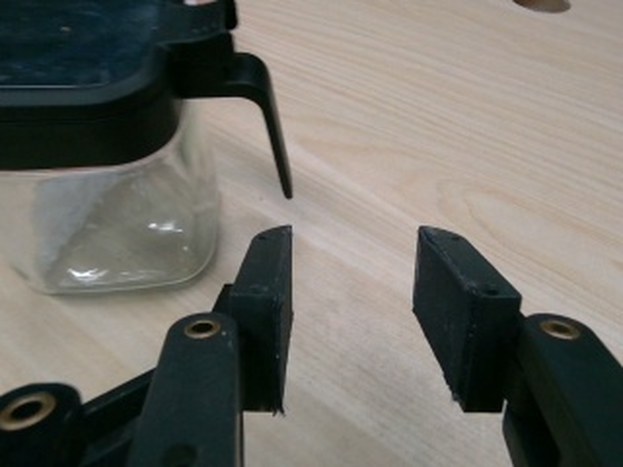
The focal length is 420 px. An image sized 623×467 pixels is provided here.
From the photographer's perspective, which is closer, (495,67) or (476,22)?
(495,67)

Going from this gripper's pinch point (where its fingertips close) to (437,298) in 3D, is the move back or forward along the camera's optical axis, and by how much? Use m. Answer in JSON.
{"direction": "back", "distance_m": 0.024}

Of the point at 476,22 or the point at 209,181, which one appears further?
the point at 476,22

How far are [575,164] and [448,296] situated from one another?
185mm

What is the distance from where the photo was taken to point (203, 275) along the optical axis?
17.1 centimetres

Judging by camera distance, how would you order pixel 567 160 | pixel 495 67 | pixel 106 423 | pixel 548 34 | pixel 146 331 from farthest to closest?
pixel 548 34 → pixel 495 67 → pixel 567 160 → pixel 146 331 → pixel 106 423

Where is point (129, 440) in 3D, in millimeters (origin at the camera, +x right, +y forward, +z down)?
(-26, 62, 30)

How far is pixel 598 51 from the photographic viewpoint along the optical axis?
0.980 feet

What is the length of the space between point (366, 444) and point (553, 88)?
0.249 metres

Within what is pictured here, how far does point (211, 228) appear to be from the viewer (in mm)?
186

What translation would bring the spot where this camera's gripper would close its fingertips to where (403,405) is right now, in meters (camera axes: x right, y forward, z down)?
(0.020, 0.028, 0.051)

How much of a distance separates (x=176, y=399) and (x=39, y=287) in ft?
0.465

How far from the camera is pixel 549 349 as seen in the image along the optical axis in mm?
62

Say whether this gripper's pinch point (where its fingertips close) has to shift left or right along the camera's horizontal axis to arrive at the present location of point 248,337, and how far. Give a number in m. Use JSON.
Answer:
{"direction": "left", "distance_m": 0.022}

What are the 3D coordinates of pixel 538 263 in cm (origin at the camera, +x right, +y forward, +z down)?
(9.7, 17.8, 1.3)

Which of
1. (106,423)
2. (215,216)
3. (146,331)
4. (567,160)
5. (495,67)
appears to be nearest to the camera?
(106,423)

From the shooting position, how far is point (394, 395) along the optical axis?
14.2 cm

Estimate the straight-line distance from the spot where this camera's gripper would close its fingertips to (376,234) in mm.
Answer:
76

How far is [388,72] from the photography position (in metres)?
0.272

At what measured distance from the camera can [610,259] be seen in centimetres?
18.0

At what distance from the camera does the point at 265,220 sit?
19.0cm

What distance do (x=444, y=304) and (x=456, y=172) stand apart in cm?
14.6

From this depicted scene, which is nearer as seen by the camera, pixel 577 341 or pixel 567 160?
pixel 577 341

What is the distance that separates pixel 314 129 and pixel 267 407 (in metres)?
0.179

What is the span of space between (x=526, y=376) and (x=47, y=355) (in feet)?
0.500

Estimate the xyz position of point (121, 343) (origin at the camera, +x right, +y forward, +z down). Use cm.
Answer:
(-6.8, 15.2, 3.9)

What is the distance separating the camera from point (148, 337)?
15.4cm
